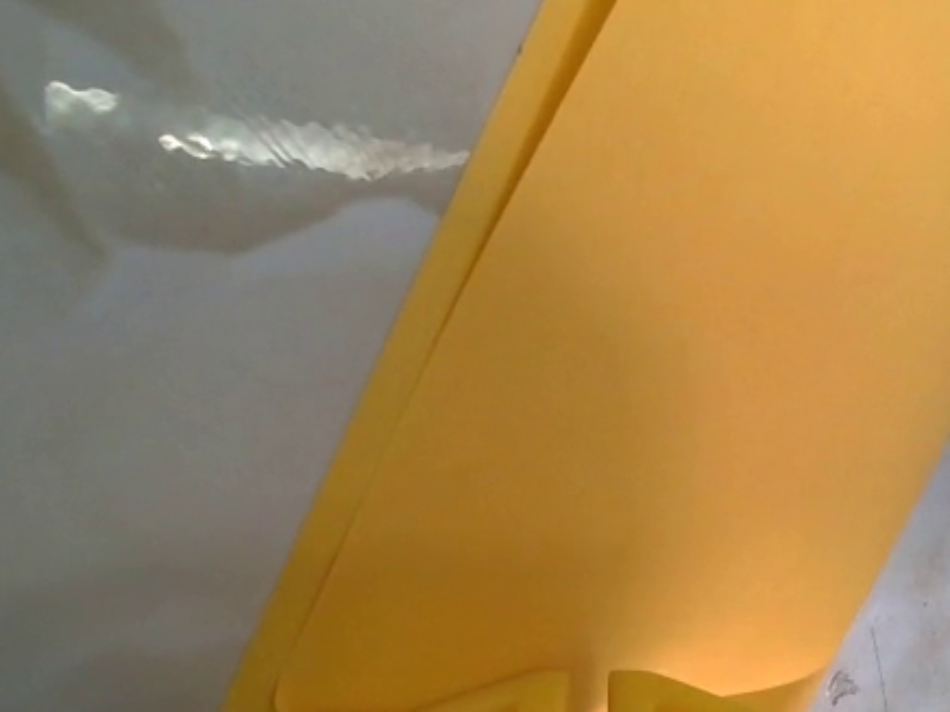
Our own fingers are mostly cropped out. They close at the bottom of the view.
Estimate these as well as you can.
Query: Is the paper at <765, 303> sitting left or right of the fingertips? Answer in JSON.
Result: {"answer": "right"}
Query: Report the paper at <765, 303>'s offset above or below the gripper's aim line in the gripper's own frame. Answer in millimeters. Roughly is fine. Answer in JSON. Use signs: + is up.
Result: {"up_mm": 40}
